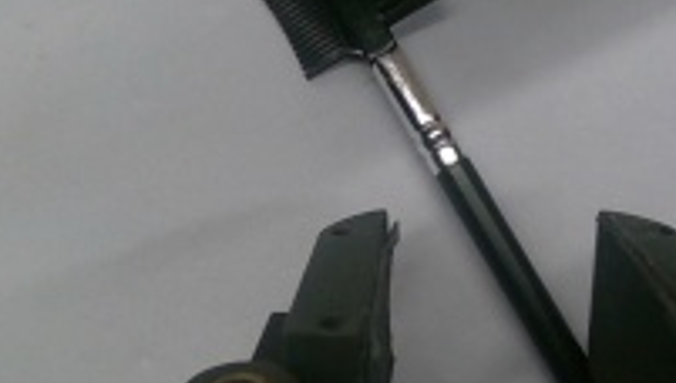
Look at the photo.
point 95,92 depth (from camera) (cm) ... 12.6
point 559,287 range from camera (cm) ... 11.4
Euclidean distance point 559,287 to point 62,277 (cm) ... 7.9
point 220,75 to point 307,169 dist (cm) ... 2.2
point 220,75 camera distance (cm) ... 12.6
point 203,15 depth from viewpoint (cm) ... 12.8
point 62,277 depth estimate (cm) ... 11.9
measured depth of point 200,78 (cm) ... 12.6
